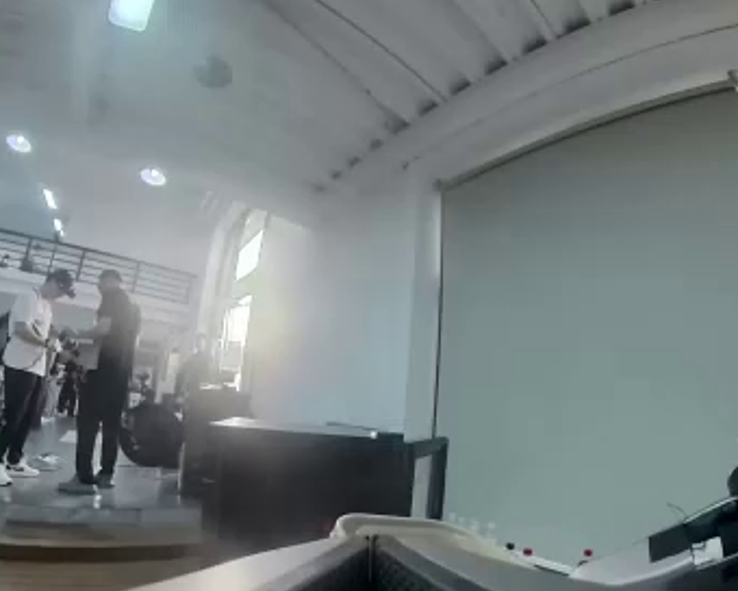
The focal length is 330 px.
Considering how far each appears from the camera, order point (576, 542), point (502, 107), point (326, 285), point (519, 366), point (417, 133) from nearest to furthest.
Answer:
1. point (576, 542)
2. point (519, 366)
3. point (502, 107)
4. point (417, 133)
5. point (326, 285)

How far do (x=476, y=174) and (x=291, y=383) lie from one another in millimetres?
2351

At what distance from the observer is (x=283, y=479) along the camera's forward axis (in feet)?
2.014

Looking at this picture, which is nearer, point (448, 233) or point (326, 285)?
point (448, 233)

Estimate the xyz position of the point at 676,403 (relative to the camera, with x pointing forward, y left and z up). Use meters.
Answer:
(1.043, -1.321, -0.377)

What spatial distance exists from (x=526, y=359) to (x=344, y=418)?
1338 millimetres

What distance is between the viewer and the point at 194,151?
103.90 inches

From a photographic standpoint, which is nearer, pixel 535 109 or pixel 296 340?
pixel 535 109

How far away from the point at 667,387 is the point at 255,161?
3.424 meters

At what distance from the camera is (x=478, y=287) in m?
2.048

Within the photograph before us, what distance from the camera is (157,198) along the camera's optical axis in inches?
149.72

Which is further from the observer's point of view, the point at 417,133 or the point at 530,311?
the point at 417,133

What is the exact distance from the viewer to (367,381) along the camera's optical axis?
7.199ft

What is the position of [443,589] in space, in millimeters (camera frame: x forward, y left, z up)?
(58, -19, -71)

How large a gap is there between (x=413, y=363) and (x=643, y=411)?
50.15 inches

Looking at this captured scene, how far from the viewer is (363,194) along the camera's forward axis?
300.8 cm

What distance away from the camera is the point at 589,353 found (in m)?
1.417

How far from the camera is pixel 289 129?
104.26 inches

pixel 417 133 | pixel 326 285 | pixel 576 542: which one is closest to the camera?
pixel 576 542

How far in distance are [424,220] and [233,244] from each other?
3.049 metres

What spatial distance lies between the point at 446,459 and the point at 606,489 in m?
0.886

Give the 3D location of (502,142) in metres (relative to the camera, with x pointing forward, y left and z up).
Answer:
(2.126, -0.874, 1.057)

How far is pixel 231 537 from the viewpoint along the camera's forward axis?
54.4 cm
